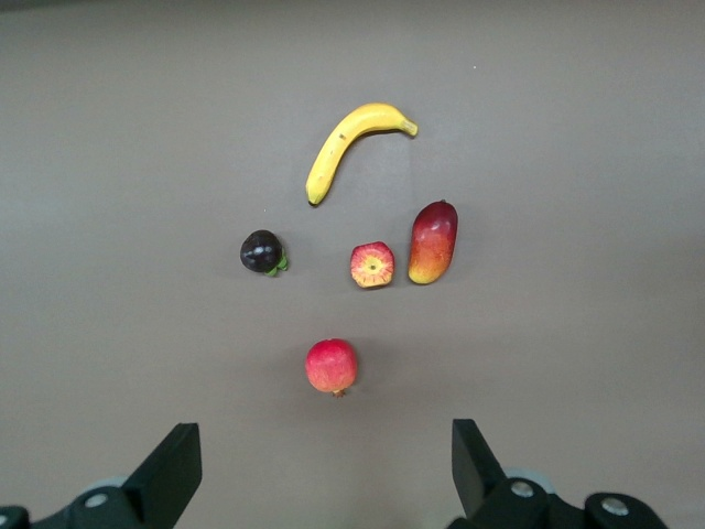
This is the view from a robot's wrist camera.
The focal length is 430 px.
Could you estimate how far the table at (322, 474) is from the camera?
=> 69.1 centimeters
how far away is the table at (322, 474) from the spot at (373, 450)
=> 9.4 centimeters
Is the gap between the camera and the spot at (438, 494) smaller than 52 centimeters? (Y/N)
=> N
From the camera, how far is the spot at (239, 60)?
=> 63.3 centimeters
Range to the spot at (360, 172)?
=> 64.3 centimeters
